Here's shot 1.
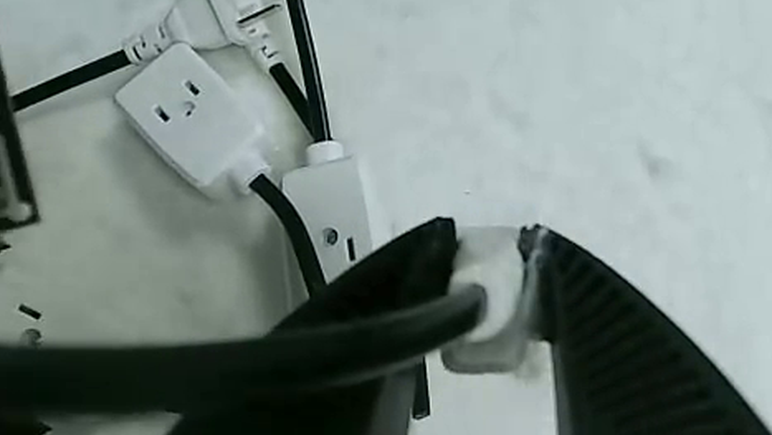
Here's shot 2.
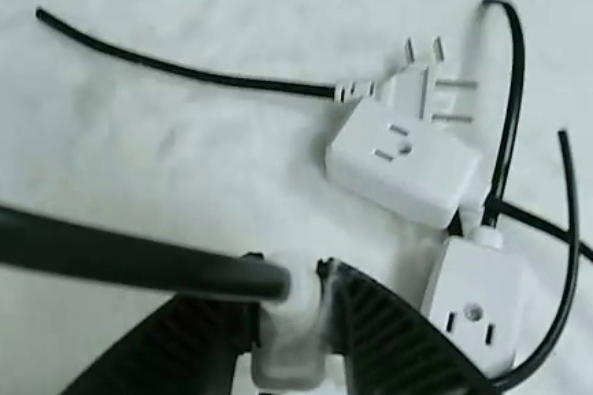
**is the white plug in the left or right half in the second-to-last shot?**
left

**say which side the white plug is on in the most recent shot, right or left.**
right

